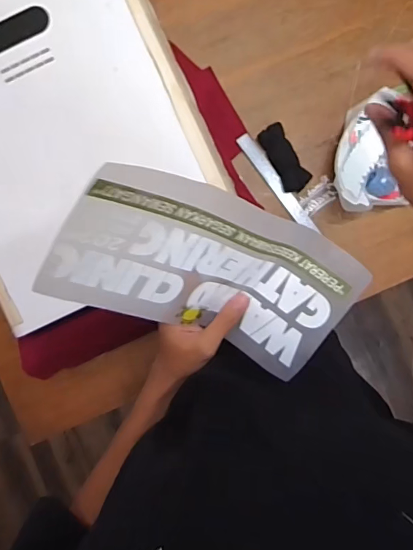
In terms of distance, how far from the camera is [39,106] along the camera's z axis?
650 mm

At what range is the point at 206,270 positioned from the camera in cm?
37.5

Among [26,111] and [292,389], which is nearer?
[292,389]

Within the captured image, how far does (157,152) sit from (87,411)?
50.0 centimetres

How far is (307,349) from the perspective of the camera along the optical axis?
410 mm

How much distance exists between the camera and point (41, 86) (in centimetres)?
64.5

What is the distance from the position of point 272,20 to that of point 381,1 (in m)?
0.202

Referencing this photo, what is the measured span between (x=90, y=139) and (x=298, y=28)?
46.6cm

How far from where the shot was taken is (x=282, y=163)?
791 millimetres

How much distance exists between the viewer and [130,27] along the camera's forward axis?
2.077ft

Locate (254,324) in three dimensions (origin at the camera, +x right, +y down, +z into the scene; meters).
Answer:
(0.048, 0.050, 0.419)

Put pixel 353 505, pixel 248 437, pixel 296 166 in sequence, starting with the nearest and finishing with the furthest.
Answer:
pixel 353 505
pixel 248 437
pixel 296 166

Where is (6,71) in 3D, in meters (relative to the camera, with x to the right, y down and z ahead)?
(-0.304, -0.309, 0.640)

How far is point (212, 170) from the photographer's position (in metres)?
0.649

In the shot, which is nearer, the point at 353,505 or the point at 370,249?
the point at 353,505

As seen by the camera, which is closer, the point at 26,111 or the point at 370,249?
the point at 26,111

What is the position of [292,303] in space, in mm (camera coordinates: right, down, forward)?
(84, 28, 410)

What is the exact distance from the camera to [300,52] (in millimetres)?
816

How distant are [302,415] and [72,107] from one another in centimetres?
55.1

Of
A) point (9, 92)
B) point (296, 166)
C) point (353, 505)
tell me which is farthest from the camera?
point (296, 166)

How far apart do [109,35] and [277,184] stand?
37.7 centimetres

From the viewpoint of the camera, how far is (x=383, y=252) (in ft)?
2.584

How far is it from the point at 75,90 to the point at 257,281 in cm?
44.9
